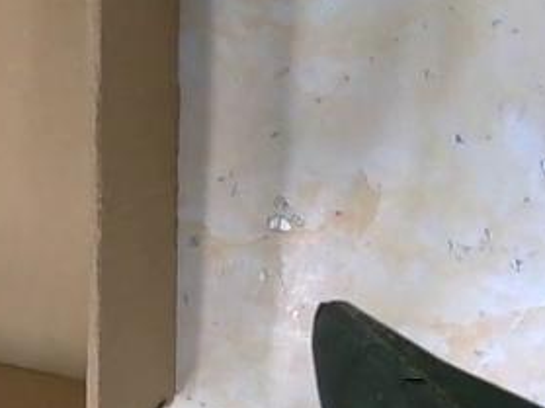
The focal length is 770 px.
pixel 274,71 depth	25.7 cm
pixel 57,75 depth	27.7 cm
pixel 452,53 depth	24.3 cm
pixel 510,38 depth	23.9 cm
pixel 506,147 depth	24.6 cm
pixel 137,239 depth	24.3 cm
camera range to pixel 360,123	25.5 cm
